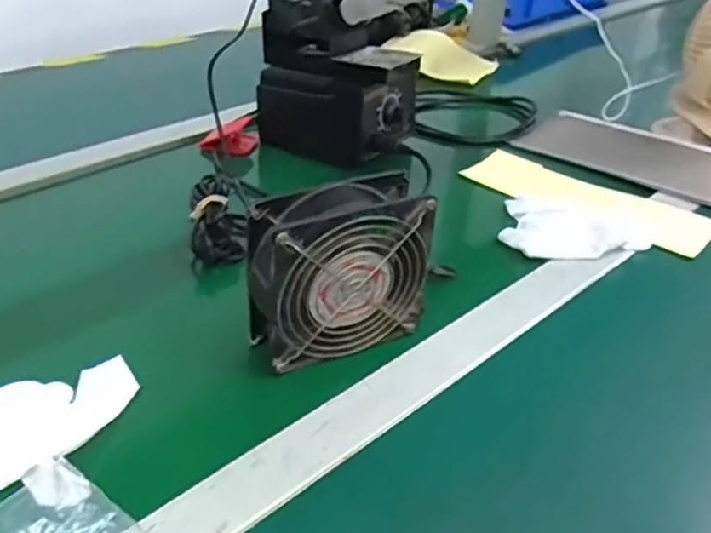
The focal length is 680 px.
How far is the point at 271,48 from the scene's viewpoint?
0.77 m

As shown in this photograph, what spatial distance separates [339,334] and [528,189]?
0.33 metres

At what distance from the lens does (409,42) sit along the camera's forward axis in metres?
1.09

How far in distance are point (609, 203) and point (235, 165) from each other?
16.59 inches

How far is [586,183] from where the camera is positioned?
72.6 cm

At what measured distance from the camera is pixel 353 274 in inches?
17.93

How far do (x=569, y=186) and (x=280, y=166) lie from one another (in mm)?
316

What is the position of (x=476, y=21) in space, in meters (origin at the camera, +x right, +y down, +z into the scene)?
(0.198, -0.403, 1.132)

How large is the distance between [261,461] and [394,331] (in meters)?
0.15

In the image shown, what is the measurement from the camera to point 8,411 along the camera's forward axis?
401 millimetres

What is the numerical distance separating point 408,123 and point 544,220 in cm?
21.3

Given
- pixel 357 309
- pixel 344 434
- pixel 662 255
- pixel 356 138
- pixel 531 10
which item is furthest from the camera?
pixel 531 10

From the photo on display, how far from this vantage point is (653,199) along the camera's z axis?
2.327 feet

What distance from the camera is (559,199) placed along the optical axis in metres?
0.68

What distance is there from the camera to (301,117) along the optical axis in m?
0.74

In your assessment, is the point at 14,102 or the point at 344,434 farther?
the point at 14,102

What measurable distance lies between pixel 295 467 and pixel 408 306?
155mm

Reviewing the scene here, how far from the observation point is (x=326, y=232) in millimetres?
423

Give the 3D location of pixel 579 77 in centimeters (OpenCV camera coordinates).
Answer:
(51.6, -43.6, 160.0)

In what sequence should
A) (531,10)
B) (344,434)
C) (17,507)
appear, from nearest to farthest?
(17,507) < (344,434) < (531,10)

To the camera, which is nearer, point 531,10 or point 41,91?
point 41,91

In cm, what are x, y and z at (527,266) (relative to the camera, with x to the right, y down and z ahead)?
(15.3, 0.0, 61.6)

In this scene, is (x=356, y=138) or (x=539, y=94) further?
(x=539, y=94)
